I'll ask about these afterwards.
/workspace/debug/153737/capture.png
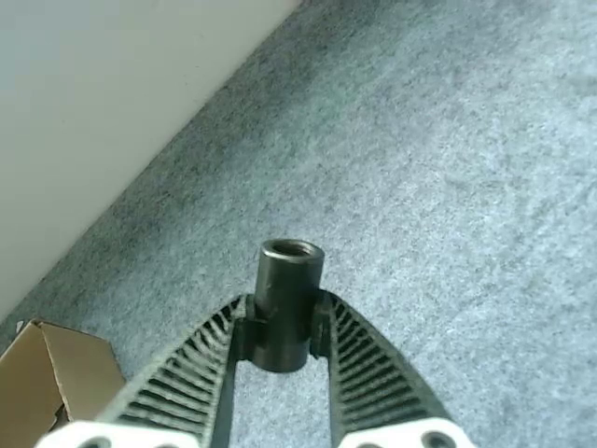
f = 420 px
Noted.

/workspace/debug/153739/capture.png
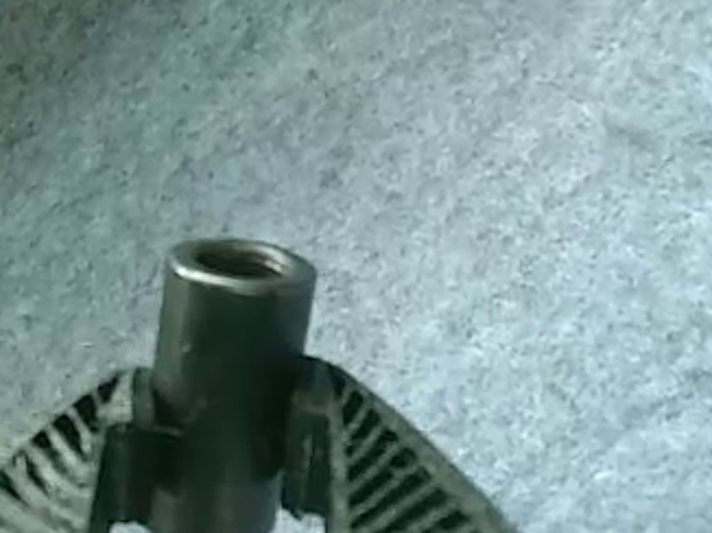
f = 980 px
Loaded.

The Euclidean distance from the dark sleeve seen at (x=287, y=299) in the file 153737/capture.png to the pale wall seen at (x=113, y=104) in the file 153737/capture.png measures 0.321 metres.
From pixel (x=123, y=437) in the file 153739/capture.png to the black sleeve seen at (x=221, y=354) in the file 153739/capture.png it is 0.015 metres.
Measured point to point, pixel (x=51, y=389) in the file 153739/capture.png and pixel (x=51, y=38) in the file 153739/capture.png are 0.140 metres apart.
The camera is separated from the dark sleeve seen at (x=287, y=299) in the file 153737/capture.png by 0.112 metres.
